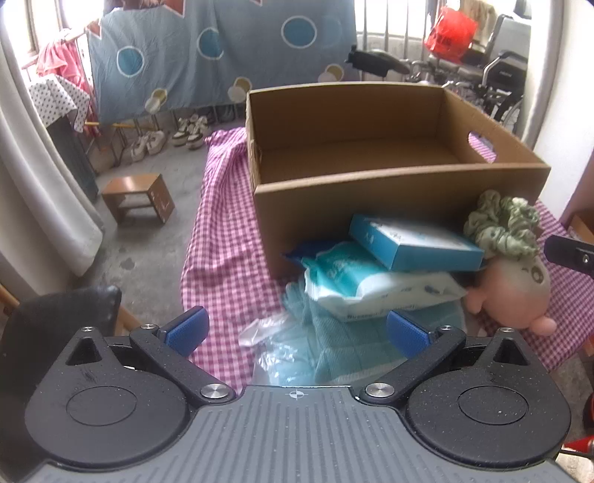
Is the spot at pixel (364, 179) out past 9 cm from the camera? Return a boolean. true
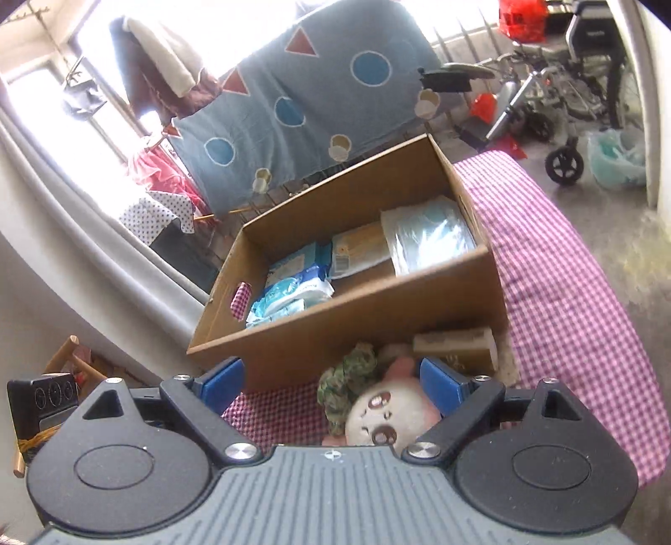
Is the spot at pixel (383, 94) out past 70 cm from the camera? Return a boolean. true
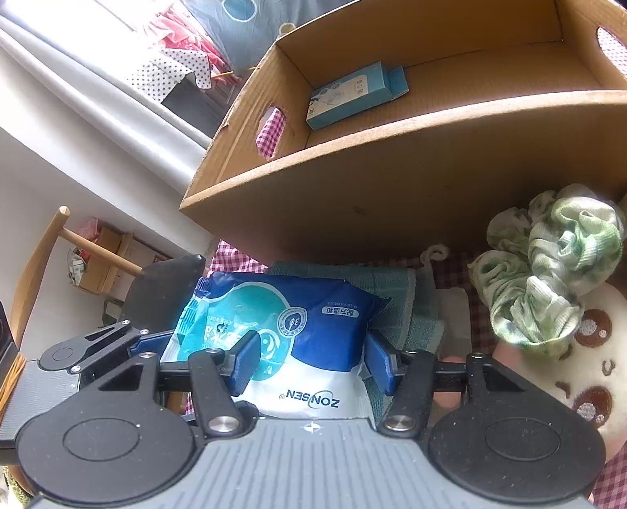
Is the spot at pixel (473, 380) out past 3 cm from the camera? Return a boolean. true
